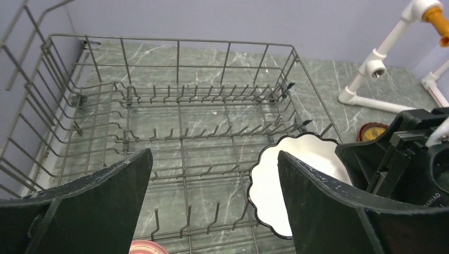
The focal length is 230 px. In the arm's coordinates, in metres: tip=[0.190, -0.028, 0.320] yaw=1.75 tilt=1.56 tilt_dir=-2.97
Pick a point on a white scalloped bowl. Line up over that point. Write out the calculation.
White scalloped bowl: at (311, 148)
Where the gripper would land: (187, 249)
Gap right in the picture ≈ 0.149 m
Gap up in the picture ≈ 0.097 m
Picture right, in the arm's axes = (cos(yaw), sin(yaw)) = (cos(1.75), sin(1.75)) = (-0.178, 0.984)
Picture up, in the arm's axes = (-sin(yaw), cos(yaw)) = (-0.984, -0.178)
Move = gap right × picture right + gap up × picture up = 0.149 × (-0.178, 0.984) + 0.097 × (-0.984, -0.178) = (-0.122, 0.129) m
New position = tip + move = (0.190, -0.028) + (-0.122, 0.129) = (0.068, 0.101) m
Length of the move = √((-0.122)² + 0.129²) = 0.178 m
Lined up before the move (within 0.02 m)? 0.178 ≥ 0.02, so no
